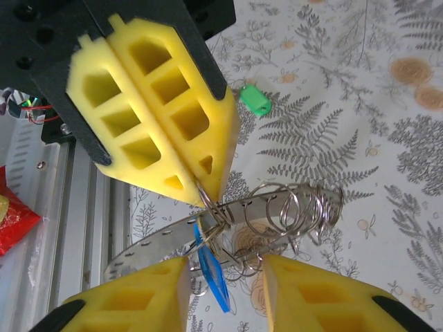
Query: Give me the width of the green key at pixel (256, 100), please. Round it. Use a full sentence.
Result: To fit around the green key at pixel (256, 100), the fingers should spread 0.02 metres.
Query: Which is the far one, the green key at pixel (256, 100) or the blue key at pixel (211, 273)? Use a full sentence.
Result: Between the blue key at pixel (211, 273) and the green key at pixel (256, 100), the one that lies farther from the camera is the green key.
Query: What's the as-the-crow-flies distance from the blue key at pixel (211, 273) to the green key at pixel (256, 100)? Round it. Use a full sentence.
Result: The distance of the blue key at pixel (211, 273) from the green key at pixel (256, 100) is about 0.23 metres.
